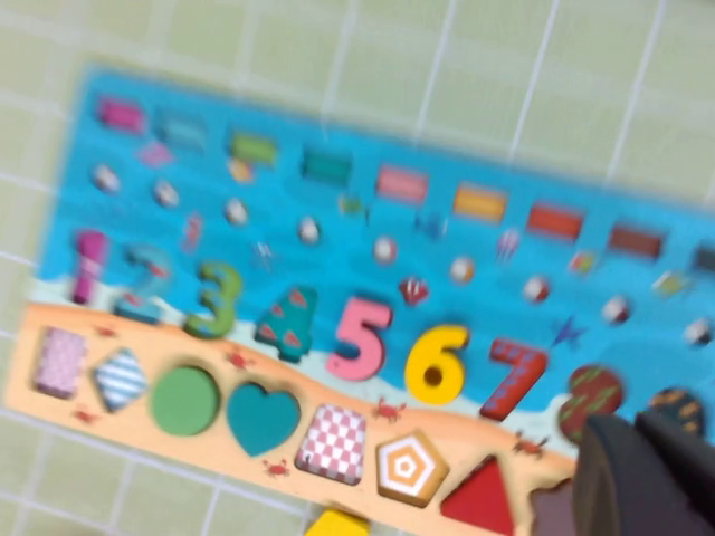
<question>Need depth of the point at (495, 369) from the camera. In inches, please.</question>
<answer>13.4 inches</answer>
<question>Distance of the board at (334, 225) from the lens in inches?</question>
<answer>13.8 inches</answer>
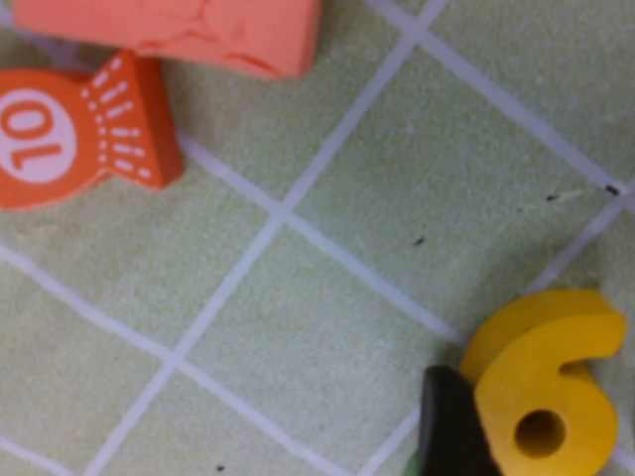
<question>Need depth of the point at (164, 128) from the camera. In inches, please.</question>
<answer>4.2 inches</answer>
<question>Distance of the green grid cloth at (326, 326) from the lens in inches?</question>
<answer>4.9 inches</answer>
